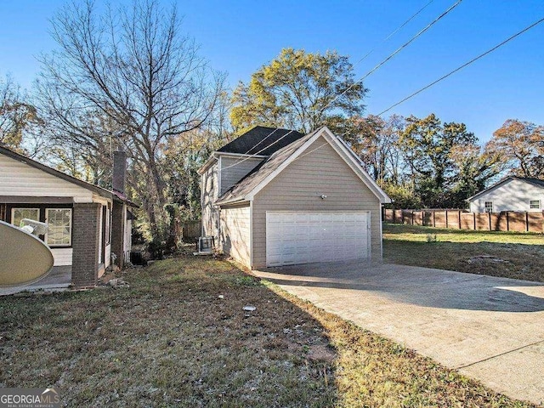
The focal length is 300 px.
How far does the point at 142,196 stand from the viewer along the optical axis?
66.8 feet

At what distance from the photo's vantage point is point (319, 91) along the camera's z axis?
89.9ft

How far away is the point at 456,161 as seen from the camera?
122 feet

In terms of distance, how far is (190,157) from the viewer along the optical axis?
2670cm

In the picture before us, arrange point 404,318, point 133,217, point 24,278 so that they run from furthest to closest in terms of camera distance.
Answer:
point 133,217 > point 404,318 > point 24,278

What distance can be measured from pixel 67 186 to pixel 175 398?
674cm

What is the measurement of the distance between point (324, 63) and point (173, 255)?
21.2m

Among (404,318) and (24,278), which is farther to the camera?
(404,318)

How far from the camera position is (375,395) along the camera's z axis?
10.4 ft

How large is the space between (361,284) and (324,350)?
4.44 meters

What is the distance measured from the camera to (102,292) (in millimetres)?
7680

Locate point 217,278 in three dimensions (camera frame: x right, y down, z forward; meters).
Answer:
(-1.69, 2.30, 9.36)

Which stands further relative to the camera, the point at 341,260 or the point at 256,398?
the point at 341,260

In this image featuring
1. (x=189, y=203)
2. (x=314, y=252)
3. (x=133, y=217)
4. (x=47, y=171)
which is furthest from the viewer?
(x=189, y=203)

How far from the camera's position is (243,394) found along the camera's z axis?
326 centimetres

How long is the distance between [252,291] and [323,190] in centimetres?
551

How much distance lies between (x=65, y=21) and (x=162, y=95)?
5.37 m

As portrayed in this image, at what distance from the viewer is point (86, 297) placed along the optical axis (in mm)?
7293

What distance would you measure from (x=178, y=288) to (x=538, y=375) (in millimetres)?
7271

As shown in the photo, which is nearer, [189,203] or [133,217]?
[133,217]

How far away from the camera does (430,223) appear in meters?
29.7

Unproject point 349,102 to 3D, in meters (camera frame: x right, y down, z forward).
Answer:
(7.03, -9.18, 27.39)

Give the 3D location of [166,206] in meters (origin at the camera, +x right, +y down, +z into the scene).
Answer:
(-5.94, 0.17, 17.00)
